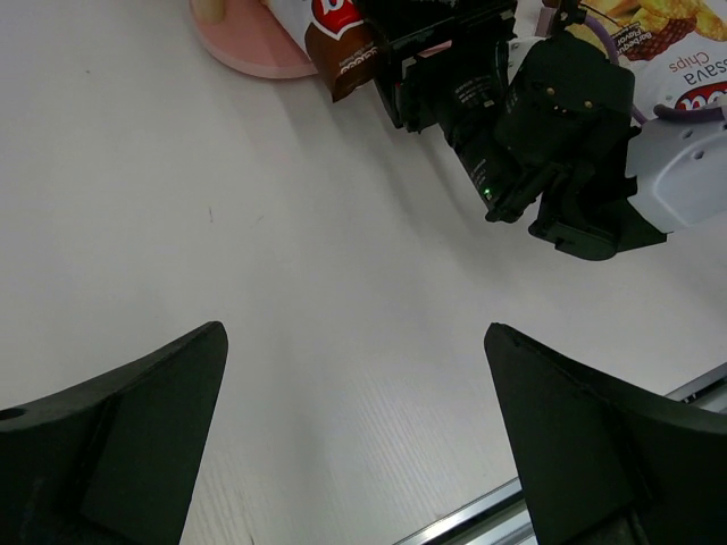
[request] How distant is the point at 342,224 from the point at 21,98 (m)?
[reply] 0.335 m
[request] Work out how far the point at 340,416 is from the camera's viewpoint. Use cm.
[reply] 36.2 cm
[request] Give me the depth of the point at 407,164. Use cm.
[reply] 45.6 cm
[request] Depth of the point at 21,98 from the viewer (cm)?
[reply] 42.5 cm
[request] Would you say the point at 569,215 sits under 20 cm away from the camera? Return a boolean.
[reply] false
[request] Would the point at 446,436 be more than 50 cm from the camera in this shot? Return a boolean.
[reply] false
